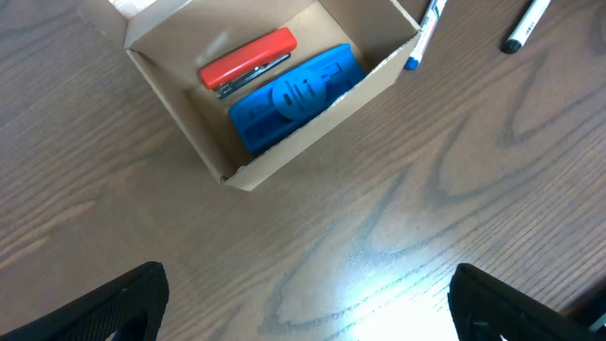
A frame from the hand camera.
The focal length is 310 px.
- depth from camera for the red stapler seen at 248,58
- about 0.303 m
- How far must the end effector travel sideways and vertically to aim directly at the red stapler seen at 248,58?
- left 0.056 m / up 0.039 m
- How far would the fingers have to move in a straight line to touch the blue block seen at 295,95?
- about 0.233 m
